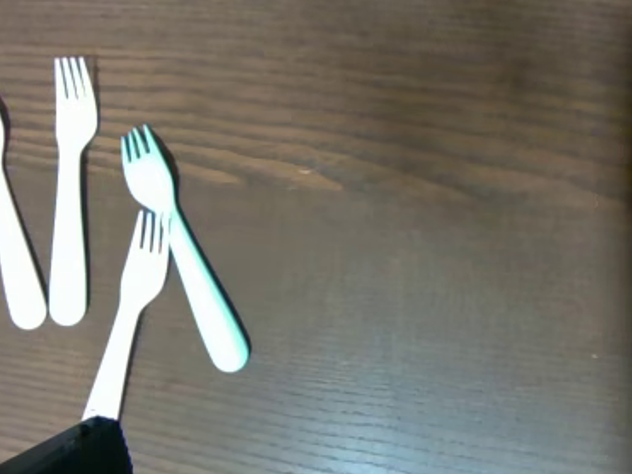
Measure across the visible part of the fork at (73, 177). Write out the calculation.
Actual span: about 16.8 cm
Opposite edges: (70, 325), (76, 59)
Apparent span = sqrt((76 - 70)^2 + (325 - 59)^2) = 266 px
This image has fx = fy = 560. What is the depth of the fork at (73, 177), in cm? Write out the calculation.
Distance from the camera = focal length * actual span / apparent span = 560 * 16.8 / 266 = 35.4 cm
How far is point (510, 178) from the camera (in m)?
0.318
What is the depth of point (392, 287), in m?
0.319
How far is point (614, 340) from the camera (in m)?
0.305
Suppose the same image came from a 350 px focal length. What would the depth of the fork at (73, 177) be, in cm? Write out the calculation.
Distance from the camera = focal length * actual span / apparent span = 350 * 16.8 / 266 = 22.1 cm
